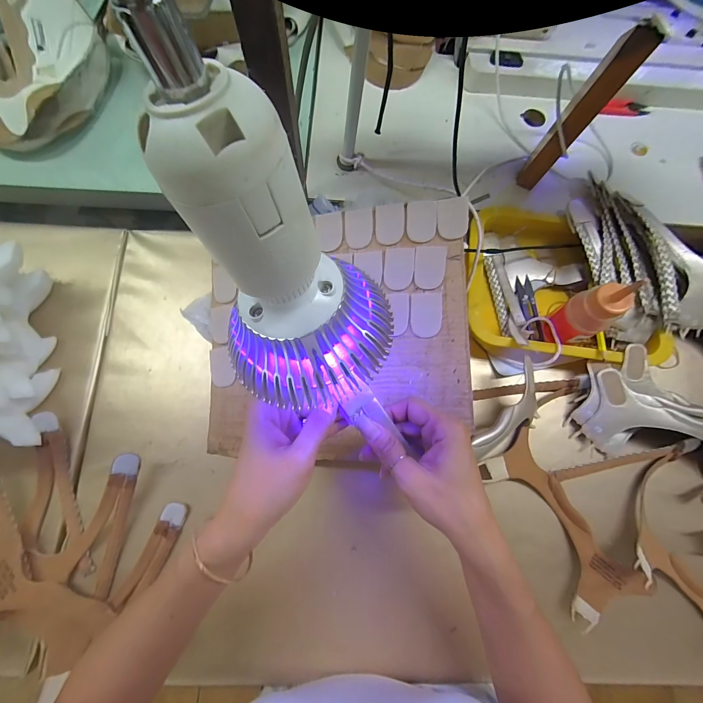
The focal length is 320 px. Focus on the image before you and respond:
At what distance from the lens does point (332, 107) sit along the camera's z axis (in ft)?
1.592

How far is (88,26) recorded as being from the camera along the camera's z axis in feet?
1.417

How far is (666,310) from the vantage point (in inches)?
14.86

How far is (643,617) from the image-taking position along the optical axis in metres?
0.348

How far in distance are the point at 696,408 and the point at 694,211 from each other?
304mm

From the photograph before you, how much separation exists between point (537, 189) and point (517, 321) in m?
0.206

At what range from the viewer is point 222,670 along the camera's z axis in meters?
0.333

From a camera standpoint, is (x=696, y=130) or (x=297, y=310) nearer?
(x=297, y=310)

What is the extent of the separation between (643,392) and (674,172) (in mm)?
350

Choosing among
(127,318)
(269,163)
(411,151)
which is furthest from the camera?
(411,151)

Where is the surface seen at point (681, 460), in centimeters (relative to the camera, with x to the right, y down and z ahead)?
(40.3, 13.3, 39.4)

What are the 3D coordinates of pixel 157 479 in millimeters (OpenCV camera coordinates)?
(-231, 151, 384)

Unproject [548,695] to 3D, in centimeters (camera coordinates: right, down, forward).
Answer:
(14.8, 25.8, 24.3)

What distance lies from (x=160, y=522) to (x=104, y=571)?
2.90 inches

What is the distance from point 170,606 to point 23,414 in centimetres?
29.7

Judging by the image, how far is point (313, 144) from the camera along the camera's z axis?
461mm

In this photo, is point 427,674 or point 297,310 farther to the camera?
point 427,674

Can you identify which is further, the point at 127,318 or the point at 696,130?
the point at 696,130

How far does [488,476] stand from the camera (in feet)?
1.192

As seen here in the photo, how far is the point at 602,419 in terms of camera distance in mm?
384

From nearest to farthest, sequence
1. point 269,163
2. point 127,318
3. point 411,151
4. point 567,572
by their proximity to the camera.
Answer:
1. point 269,163
2. point 567,572
3. point 127,318
4. point 411,151

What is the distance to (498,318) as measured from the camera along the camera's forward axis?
0.437 meters

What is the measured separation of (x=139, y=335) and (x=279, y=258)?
40.4 centimetres
